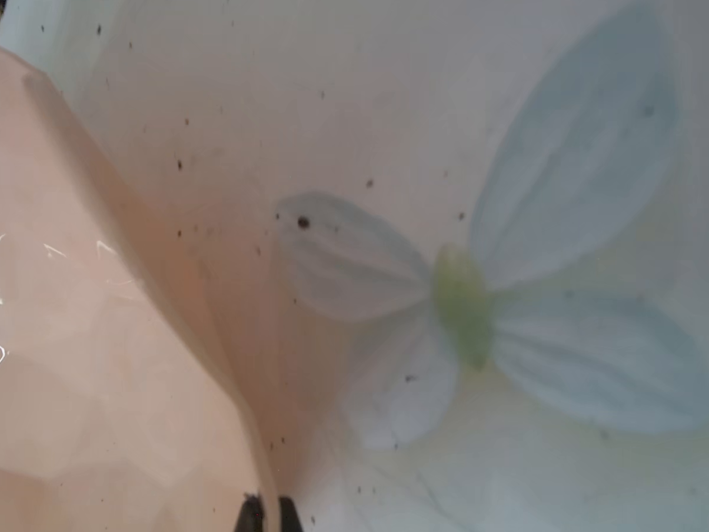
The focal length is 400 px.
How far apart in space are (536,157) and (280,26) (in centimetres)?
9.1

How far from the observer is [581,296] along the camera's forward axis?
10.9cm

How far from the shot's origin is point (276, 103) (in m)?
0.140

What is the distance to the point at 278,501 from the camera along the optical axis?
0.085m

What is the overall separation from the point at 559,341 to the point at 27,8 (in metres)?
0.297

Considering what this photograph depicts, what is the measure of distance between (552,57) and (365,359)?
0.088 m

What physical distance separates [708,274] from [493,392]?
0.049 m

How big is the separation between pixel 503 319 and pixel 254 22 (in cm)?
12.4

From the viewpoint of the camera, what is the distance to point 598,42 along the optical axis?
0.354ft

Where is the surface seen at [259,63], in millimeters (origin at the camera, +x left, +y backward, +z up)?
(35, -142, 67)

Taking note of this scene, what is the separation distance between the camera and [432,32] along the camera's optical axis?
121 millimetres

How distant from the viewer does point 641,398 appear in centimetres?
10.5

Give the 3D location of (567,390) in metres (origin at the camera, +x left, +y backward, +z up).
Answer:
(-0.050, -0.110, -0.029)

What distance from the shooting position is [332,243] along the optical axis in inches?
5.22

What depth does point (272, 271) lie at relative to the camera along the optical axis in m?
0.142

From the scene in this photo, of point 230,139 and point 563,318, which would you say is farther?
point 230,139

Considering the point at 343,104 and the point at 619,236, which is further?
the point at 343,104

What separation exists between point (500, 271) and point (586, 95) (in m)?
0.041

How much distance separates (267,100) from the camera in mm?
141

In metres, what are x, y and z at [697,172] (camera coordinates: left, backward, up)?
(-0.068, -0.102, 0.018)

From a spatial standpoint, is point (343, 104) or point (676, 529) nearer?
point (676, 529)
